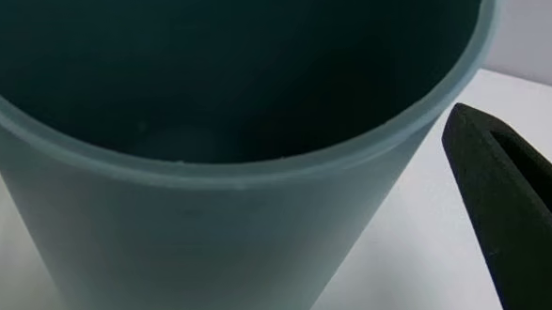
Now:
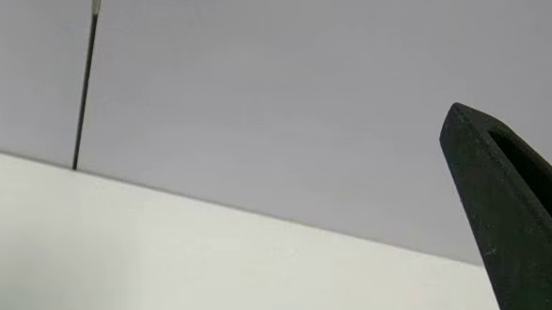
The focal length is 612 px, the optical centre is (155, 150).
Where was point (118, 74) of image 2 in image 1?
out of view
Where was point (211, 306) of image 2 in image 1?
out of view
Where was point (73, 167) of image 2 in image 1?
hidden
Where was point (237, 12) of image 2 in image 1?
out of view
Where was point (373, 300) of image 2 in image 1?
out of view
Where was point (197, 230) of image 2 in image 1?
hidden
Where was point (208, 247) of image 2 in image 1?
hidden
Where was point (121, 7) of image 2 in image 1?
out of view
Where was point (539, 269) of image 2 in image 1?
on the gripper
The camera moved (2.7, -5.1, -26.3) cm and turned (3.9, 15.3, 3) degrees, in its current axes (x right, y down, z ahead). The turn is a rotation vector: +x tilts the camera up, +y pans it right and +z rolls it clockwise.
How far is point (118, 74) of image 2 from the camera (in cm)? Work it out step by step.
Same point in image 1: out of view, so can't triangulate
Estimated depth ≈ 40.4 cm
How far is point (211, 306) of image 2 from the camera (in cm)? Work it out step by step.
Same point in image 1: out of view, so can't triangulate
Estimated depth ≈ 44.7 cm
